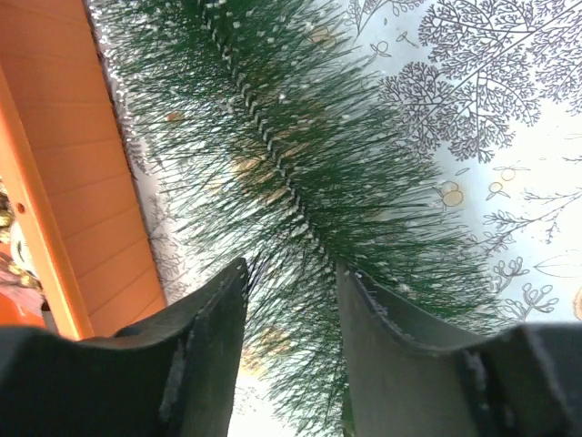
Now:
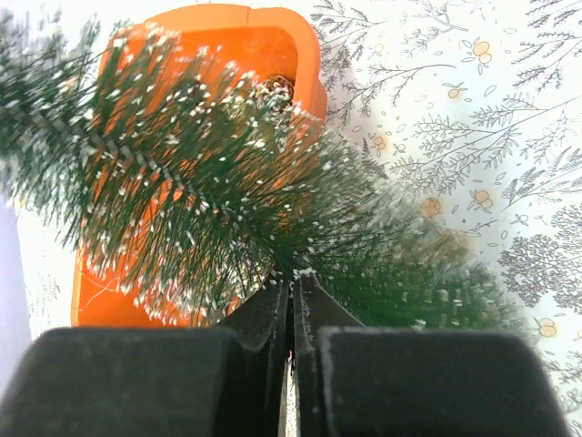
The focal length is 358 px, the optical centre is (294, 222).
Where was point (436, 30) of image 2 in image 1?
out of view
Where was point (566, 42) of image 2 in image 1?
out of view
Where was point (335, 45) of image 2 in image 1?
out of view
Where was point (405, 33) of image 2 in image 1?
out of view
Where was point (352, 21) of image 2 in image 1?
out of view
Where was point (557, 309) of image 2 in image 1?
[458, 164]
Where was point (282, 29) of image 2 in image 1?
out of view
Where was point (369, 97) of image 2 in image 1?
out of view
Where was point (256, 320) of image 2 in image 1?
on the gripper
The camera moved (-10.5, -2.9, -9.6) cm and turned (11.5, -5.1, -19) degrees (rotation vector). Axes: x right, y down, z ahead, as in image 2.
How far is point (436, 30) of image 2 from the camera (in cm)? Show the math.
Same point in image 1: out of view, so can't triangulate
Estimated depth ~ 33.1 cm
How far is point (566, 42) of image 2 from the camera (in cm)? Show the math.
Same point in image 1: out of view, so can't triangulate
Estimated depth ~ 28.3 cm
